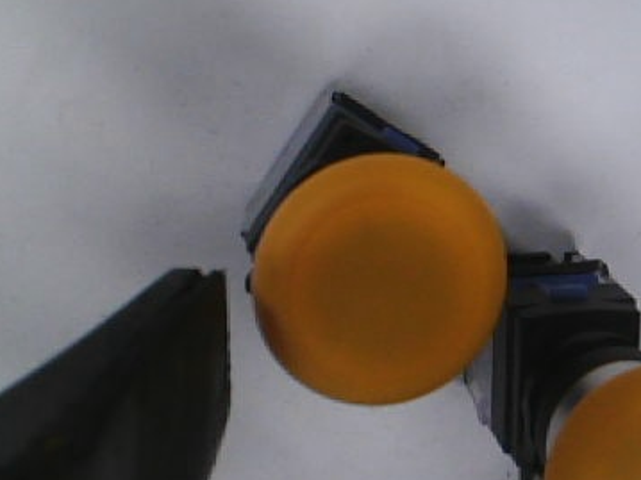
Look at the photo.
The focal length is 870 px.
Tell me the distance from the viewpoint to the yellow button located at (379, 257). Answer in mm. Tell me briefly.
Depth: 131 mm.

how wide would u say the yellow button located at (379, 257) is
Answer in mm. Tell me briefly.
Just about 39 mm.

